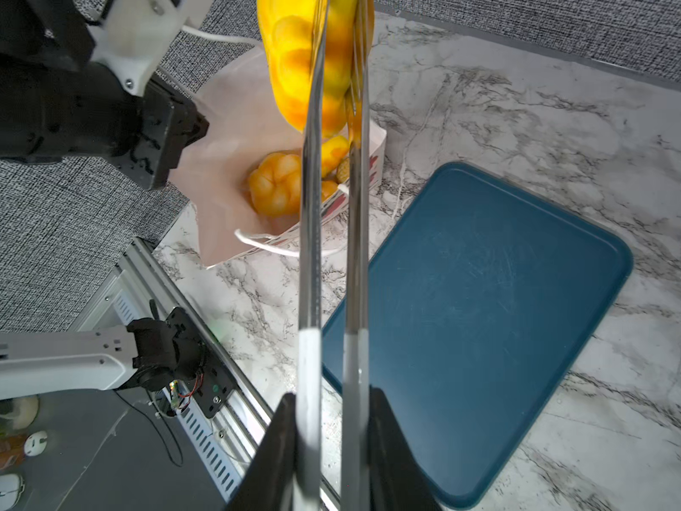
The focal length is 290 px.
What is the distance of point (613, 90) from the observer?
17.36 inches

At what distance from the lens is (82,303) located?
62.0cm

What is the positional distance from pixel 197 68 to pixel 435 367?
2.088 ft

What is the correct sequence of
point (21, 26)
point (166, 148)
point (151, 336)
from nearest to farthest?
point (21, 26), point (166, 148), point (151, 336)

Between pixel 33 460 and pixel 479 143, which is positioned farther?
pixel 33 460

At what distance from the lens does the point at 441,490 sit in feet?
1.205

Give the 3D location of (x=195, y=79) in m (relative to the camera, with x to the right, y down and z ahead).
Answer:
(-0.282, -0.319, 0.536)

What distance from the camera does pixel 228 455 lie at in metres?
0.452

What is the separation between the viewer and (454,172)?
47.1 cm

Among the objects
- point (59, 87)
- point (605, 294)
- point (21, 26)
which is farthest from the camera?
point (605, 294)

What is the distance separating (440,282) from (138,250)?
63.7 cm

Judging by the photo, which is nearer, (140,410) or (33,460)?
(140,410)

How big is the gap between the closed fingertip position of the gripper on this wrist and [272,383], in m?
0.413

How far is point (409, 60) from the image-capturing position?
1.848ft

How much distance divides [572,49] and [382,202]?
39.5 centimetres

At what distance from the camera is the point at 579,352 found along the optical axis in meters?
0.361

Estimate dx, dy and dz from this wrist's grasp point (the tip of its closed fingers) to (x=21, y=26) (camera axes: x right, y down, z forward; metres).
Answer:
(-0.122, -0.132, 0.008)

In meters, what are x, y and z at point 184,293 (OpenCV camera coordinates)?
(-0.315, 0.071, 0.566)

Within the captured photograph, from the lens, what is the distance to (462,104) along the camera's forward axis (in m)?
0.505

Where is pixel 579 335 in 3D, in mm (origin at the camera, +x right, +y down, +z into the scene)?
(297, 92, 371)

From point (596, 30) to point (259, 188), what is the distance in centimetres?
56.3

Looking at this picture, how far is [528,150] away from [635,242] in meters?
0.176

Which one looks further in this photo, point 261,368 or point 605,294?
point 261,368

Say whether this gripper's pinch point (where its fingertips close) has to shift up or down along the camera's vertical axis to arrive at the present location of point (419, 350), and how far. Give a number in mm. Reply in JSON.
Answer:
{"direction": "down", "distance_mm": 77}

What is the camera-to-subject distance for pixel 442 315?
0.418 m

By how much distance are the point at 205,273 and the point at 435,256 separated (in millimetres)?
434

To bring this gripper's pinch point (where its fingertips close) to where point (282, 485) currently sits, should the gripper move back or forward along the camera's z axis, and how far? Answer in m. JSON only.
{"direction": "back", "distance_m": 0.040}
